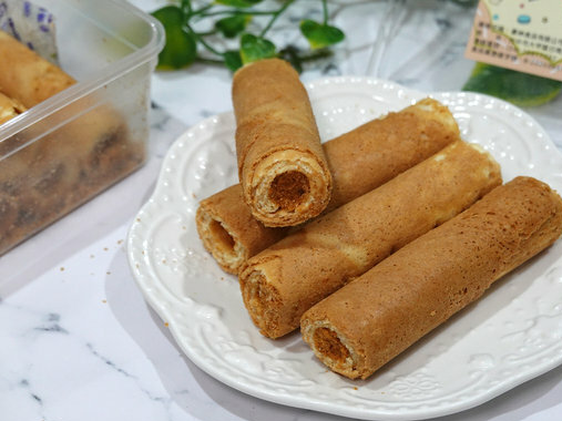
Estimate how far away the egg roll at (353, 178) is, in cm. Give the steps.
Endpoints: (204, 248), (443, 104)
Actual span ≈ 11.3 cm
Span in pixels = √((443 - 204)² + (248 - 104)²) = 279 px
Focal length ≈ 1460 px
Depth = focal length × actual span / span in pixels = 1460 × 11.3 / 279 = 59.1 cm
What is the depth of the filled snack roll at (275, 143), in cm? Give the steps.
Endpoints: (252, 61), (300, 224)
Actual span ≈ 6.6 cm
Span in pixels = √((300 - 252)² + (224 - 61)²) = 170 px
Depth = focal length × actual span / span in pixels = 1460 × 6.6 / 170 = 56.7 cm
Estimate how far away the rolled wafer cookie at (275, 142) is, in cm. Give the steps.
Endpoints: (253, 61), (300, 224)
Actual span ≈ 6.6 cm
Span in pixels = √((300 - 253)² + (224 - 61)²) = 170 px
Depth = focal length × actual span / span in pixels = 1460 × 6.6 / 170 = 56.7 cm
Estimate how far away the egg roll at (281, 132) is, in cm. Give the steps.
Endpoints: (252, 62), (299, 224)
Actual span ≈ 6.5 cm
Span in pixels = √((299 - 252)² + (224 - 62)²) = 169 px
Depth = focal length × actual span / span in pixels = 1460 × 6.5 / 169 = 56.2 cm
